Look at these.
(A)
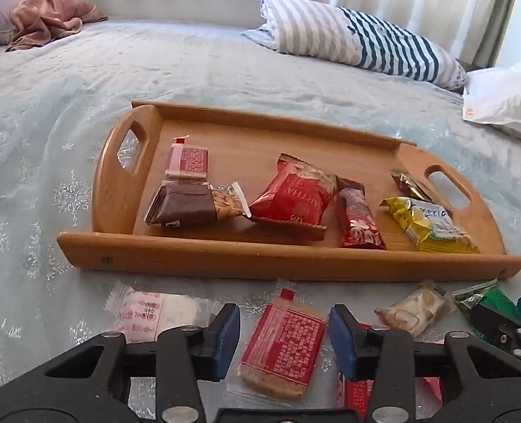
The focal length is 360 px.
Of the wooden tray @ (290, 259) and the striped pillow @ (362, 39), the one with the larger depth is the striped pillow.
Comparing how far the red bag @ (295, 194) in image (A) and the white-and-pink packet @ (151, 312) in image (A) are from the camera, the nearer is the white-and-pink packet.
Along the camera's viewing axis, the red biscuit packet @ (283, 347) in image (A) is 6.7 inches out.
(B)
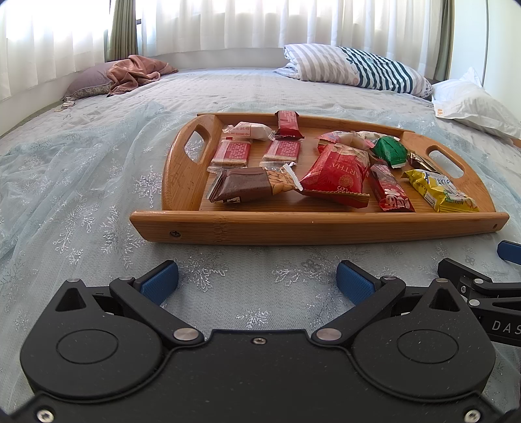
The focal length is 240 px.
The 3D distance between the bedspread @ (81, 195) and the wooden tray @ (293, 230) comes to 8.0 inches.
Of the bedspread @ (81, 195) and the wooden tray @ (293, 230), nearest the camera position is the wooden tray.
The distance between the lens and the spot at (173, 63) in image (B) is 54.5 inches.
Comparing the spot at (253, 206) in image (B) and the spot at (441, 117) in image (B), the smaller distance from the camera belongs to the spot at (253, 206) in image (B).
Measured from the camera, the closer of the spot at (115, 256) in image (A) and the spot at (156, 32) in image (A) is the spot at (115, 256) in image (A).
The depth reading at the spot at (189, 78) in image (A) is 23.3 inches.
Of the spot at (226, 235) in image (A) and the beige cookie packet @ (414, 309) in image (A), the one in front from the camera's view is the beige cookie packet @ (414, 309) in image (A).
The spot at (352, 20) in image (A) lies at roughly 48.1 inches from the camera.
